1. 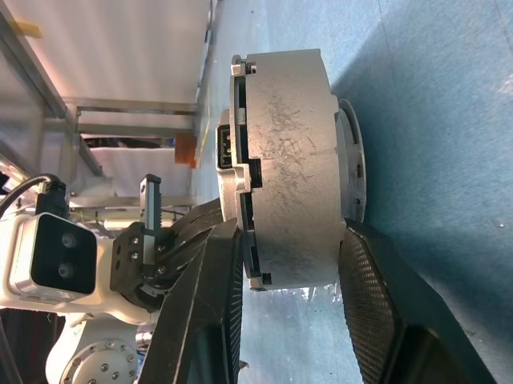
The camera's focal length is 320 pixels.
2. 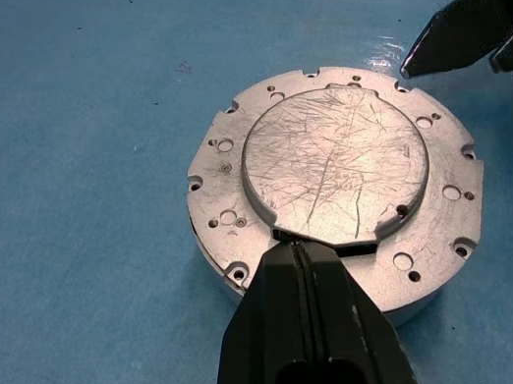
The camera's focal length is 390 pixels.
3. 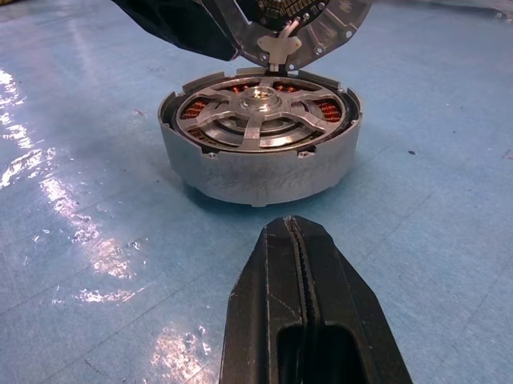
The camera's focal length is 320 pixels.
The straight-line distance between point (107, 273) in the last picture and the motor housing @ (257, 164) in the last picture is 0.073 meters.
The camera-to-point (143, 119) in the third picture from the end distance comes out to 0.986 meters.
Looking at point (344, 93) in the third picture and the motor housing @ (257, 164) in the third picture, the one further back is point (344, 93) in the third picture.
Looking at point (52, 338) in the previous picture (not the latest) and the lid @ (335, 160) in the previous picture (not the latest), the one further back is point (52, 338) in the previous picture (not the latest).
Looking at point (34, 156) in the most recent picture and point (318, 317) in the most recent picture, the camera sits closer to point (318, 317) in the most recent picture.
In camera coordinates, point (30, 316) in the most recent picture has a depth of 0.110 meters.
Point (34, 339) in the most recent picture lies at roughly 0.104 meters from the camera.
